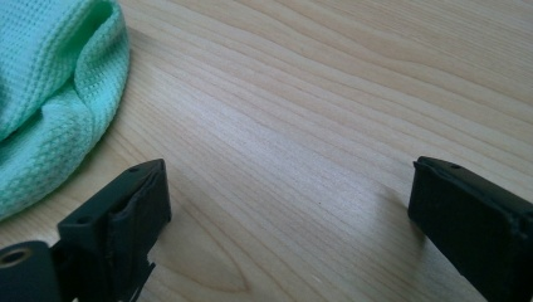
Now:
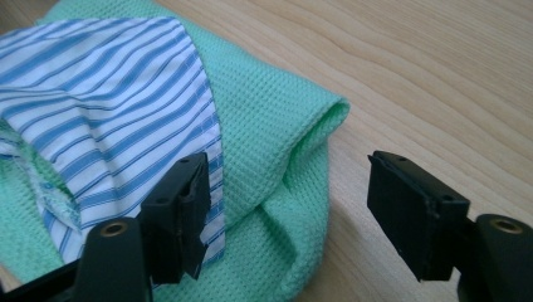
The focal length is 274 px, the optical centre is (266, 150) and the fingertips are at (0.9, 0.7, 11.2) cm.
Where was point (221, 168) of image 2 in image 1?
out of view
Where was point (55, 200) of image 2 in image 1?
out of view
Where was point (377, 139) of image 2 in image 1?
[185, 47]
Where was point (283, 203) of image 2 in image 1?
[65, 105]
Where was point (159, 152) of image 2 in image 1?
out of view
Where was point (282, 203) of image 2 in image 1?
[63, 105]
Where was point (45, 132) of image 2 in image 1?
out of view
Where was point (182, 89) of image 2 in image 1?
out of view
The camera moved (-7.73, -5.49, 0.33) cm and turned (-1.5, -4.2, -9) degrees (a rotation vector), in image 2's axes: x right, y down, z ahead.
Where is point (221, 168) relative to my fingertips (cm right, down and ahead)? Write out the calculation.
In image 1: out of view, so can't triangulate
Depth ≈ 10.1 cm
Right of the camera = (x - centre x) · depth / focal length = (221 - 266) · 10.1 / 274 = -1.7 cm
Down from the camera = (y - centre y) · depth / focal length = (168 - 150) · 10.1 / 274 = 0.7 cm
From the fingertips = (right, down, depth) - fingertips = (-1.7, 0.7, 10.1) - (0.9, 0.7, 11.2) = (-2.6, 0.0, -1.1) cm
Would the fingertips close on that exact spot? maybe
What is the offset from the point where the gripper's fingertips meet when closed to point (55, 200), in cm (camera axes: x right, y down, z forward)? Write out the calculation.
In image 1: out of view, so can't triangulate
Depth ≈ 9.5 cm
Right of the camera = (x - centre x) · depth / focal length = (55 - 266) · 9.5 / 274 = -7.3 cm
Down from the camera = (y - centre y) · depth / focal length = (200 - 150) · 9.5 / 274 = 1.7 cm
From the fingertips = (right, down, depth) - fingertips = (-7.3, 1.7, 9.5) - (0.9, 0.7, 11.2) = (-8.2, 1.0, -1.7) cm
Would the fingertips close on that exact spot? no
